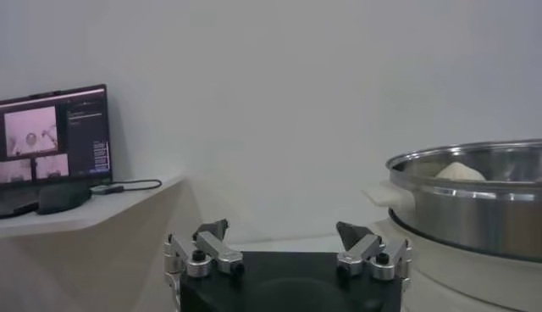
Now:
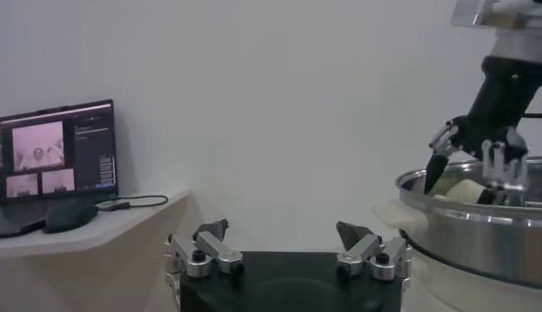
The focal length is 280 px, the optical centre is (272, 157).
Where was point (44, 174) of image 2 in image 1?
[37, 159]
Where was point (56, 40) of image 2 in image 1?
[47, 23]
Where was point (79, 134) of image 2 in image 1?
[72, 119]
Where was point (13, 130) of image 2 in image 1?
[6, 115]
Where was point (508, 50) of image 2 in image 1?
moved
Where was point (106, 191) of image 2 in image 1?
[100, 176]
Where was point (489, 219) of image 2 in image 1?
[474, 194]
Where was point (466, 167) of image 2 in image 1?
[455, 151]
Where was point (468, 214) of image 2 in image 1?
[455, 191]
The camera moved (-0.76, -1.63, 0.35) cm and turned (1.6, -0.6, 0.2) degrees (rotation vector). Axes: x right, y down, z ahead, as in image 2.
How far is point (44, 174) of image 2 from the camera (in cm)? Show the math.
In image 1: (37, 159)
Lens distortion: small
Corrected for the turn = (37, 159) rotated by (-1.6, 0.6, -0.2) degrees = (42, 168)
Parallax in y = 168 − 174 = -6 px, too small to triangulate
Estimated depth ≈ 74.7 cm
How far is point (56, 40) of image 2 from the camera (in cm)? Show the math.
In image 1: (47, 23)
Lens distortion: small
Corrected for the turn = (47, 23) rotated by (-1.6, 0.6, -0.2) degrees = (54, 34)
Parallax in y = 34 − 40 = -6 px, too small to triangulate
Estimated depth ≈ 76.8 cm
